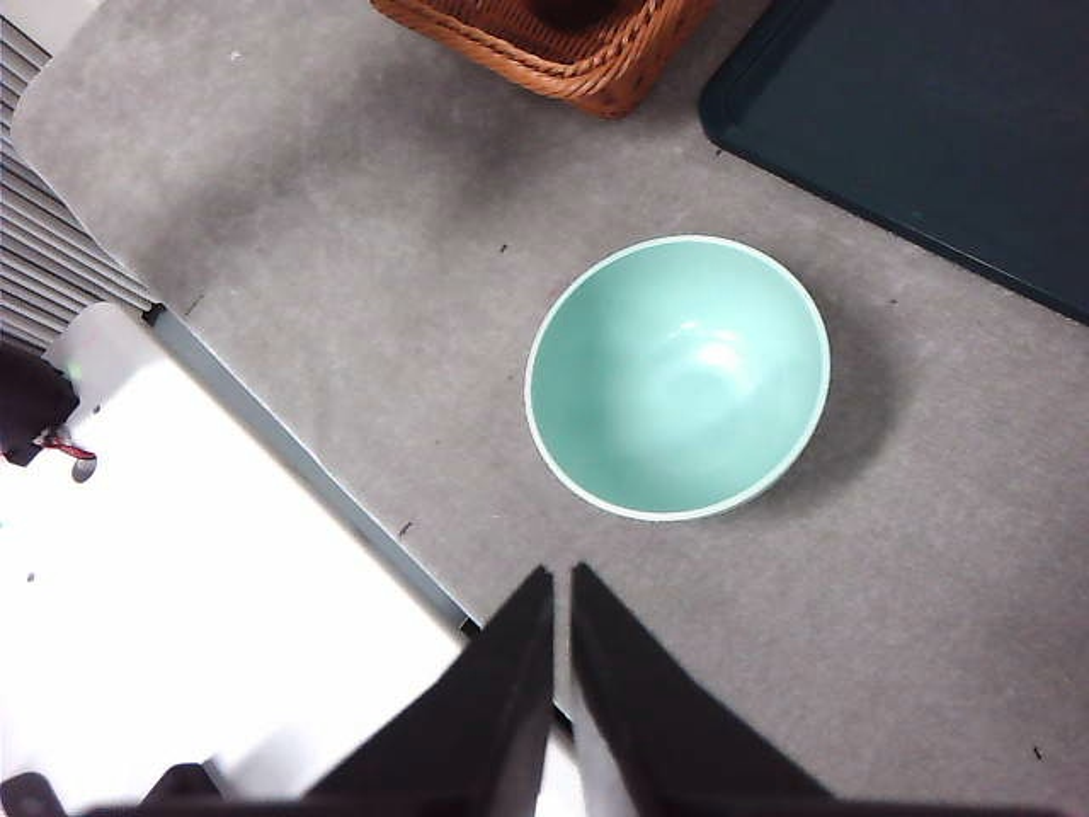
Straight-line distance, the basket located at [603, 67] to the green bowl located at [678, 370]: 14.4 centimetres.
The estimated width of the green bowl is 12.4 centimetres.
